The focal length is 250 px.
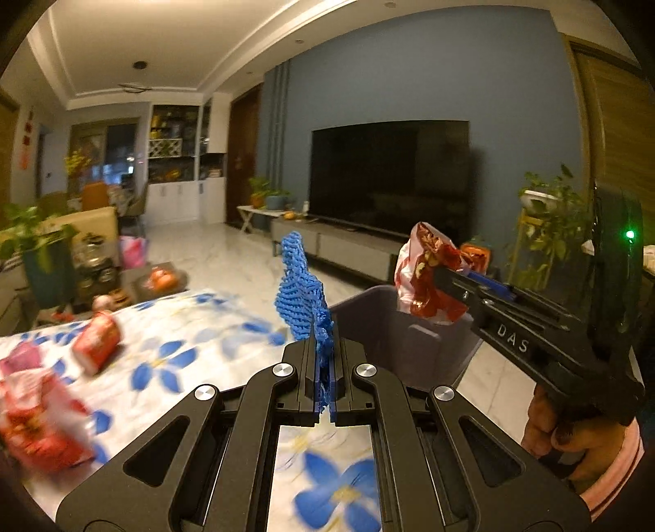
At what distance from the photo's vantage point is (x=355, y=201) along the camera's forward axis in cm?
197.6

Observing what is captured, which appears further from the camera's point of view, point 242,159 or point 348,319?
point 242,159

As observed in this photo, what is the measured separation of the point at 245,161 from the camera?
358.3 centimetres

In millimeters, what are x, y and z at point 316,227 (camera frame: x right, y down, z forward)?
(-67, -287, 2133)

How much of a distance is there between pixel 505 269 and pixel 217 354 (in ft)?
5.528

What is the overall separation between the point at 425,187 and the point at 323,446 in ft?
5.349

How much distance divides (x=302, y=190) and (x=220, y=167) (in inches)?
98.10

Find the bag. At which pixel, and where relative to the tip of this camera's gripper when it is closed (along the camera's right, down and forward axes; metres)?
(425,278), offset (0.082, -0.020, 0.059)

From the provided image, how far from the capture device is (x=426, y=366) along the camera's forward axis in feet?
1.374

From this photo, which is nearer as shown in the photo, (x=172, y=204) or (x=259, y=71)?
(x=259, y=71)

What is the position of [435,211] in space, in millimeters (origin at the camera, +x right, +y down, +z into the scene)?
(727, -325, 1496)

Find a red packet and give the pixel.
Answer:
[37,421]

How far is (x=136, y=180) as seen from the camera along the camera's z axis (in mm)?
3525

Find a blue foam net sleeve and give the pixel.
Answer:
[301, 286]

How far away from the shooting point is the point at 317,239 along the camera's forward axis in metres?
2.007

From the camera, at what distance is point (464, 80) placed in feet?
3.964

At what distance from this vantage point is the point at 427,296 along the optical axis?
7.53 inches

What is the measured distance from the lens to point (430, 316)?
19.2 cm

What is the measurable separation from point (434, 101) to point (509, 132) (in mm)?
597

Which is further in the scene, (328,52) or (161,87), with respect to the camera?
(161,87)
